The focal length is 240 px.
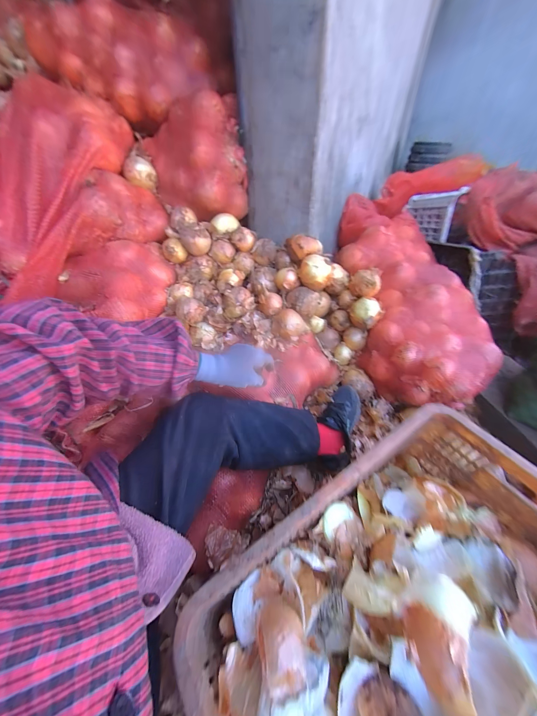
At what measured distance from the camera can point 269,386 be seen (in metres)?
0.625

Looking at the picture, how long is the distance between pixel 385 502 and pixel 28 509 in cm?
47.7

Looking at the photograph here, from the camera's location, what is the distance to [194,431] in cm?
41.1

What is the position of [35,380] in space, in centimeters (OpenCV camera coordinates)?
(-20.6, 2.0, 21.3)

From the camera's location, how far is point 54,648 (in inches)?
5.42

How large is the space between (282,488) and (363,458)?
0.904 ft

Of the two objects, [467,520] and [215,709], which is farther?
[467,520]

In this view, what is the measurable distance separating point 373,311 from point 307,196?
15.97 inches

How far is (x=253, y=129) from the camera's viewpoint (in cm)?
69.2

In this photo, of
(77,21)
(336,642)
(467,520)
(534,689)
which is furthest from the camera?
(77,21)

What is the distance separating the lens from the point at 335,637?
12.78 inches

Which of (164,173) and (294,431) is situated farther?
(164,173)

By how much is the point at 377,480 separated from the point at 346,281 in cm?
58.4

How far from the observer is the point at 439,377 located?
611mm

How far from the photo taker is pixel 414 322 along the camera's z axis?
27.37 inches

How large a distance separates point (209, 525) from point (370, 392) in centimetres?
55.8

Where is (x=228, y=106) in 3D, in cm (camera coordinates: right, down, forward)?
(-12.4, -77.2, 73.6)

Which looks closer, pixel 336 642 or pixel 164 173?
pixel 336 642

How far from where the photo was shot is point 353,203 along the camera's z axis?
1090 millimetres

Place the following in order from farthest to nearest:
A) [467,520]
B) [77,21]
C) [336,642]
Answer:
[77,21]
[467,520]
[336,642]

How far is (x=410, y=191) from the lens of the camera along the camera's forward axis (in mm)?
1061

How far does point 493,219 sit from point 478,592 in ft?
3.277

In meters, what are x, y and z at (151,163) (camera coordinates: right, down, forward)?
(-0.384, -0.637, 0.785)
